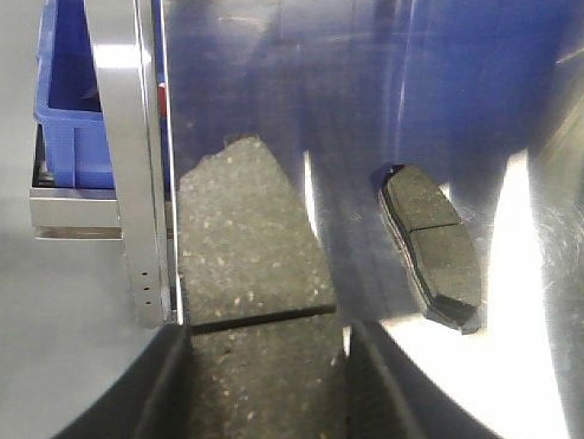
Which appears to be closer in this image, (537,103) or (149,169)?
(537,103)

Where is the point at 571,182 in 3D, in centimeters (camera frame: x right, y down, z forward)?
(18.4, -2.4, 39.4)

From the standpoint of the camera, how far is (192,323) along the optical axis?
0.409 feet

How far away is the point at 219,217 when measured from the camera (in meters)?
0.14

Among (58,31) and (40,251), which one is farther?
(40,251)

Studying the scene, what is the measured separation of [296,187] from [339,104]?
8.4 cm

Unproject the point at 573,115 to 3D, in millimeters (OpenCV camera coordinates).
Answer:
(204, -76, 434)

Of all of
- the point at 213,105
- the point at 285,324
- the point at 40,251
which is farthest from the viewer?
the point at 40,251

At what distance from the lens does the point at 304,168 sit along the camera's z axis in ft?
1.21

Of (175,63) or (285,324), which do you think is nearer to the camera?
(285,324)

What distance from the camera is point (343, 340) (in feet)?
0.41

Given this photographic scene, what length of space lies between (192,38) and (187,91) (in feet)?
0.19

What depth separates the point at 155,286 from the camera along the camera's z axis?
3.025 feet

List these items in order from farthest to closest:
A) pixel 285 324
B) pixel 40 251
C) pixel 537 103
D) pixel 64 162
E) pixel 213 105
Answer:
pixel 40 251, pixel 64 162, pixel 537 103, pixel 213 105, pixel 285 324

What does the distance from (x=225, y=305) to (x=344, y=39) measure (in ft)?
1.20

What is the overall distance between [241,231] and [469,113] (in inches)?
12.85

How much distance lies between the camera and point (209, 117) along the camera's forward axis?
0.38 m

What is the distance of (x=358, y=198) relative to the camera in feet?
1.19

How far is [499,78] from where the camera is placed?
0.45 meters

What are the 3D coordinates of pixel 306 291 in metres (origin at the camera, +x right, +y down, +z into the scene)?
(0.003, 0.016, 0.129)

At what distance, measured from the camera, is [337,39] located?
45.0 centimetres

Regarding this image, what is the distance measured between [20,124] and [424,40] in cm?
111.0

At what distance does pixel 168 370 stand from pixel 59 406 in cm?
106.1
